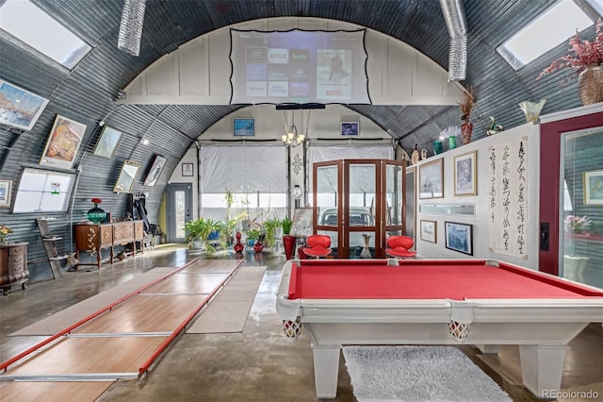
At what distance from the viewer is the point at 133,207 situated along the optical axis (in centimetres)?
820

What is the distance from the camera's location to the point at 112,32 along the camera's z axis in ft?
15.4

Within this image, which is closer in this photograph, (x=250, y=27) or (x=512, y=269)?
(x=512, y=269)

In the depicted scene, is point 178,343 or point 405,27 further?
point 405,27

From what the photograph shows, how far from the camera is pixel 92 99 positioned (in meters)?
5.36

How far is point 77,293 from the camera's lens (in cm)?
464

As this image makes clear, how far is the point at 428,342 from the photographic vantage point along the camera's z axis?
196 centimetres

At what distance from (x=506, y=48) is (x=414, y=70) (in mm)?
1713

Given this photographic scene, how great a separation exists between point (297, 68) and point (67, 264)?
6.07 metres

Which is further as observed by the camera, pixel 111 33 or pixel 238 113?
pixel 238 113

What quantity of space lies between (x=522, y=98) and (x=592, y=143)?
1721 mm

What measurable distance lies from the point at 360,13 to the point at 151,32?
385 cm

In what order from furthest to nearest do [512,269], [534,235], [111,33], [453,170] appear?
[453,170], [111,33], [534,235], [512,269]

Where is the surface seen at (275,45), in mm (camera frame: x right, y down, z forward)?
(-509, -3044, 5762)

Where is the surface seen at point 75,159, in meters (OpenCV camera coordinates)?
(-4.46, -0.81, 5.80)

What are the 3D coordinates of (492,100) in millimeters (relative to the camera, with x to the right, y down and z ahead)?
(3420, -1799, 5258)

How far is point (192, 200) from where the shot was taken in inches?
396

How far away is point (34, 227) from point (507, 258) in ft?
25.8

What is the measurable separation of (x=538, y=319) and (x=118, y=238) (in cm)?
779

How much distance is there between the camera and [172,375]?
95.7 inches

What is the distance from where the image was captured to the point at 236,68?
5762mm

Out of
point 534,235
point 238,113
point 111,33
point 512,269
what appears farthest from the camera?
point 238,113

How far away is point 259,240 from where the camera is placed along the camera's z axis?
8359mm
